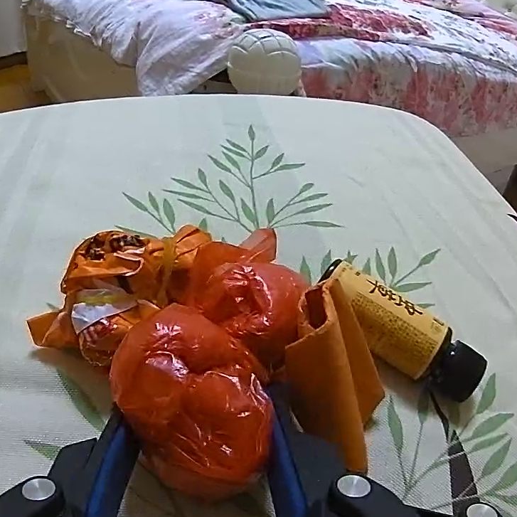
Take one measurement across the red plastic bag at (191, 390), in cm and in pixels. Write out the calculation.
Physical span ~ 4.8 cm
Edge pixels: (153, 315), (243, 490)
Span in the image = sqrt((243 - 153)**2 + (490 - 315)**2) = 197 px
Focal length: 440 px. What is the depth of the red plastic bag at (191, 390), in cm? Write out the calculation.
Distance = focal length * physical span / span in the image = 440 * 4.8 / 197 = 10.7 cm
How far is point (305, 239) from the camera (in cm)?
19.9
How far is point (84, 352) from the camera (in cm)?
13.0
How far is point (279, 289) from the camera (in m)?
0.12
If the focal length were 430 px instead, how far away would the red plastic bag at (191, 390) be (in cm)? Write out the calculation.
Distance = focal length * physical span / span in the image = 430 * 4.8 / 197 = 10.5 cm
